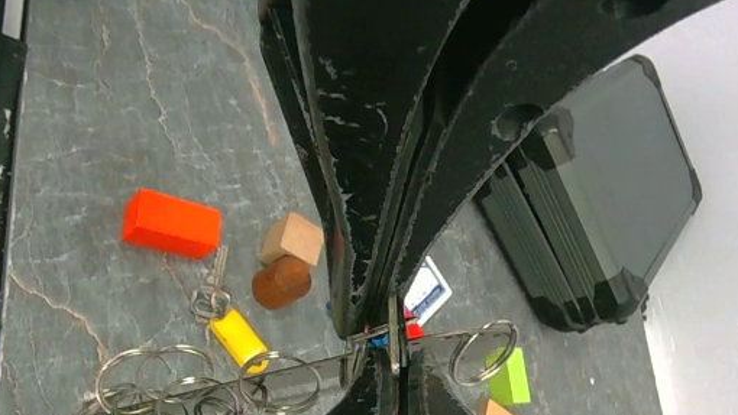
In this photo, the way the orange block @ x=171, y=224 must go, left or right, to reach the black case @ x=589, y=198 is right.
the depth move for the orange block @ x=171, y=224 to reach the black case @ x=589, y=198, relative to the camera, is farther
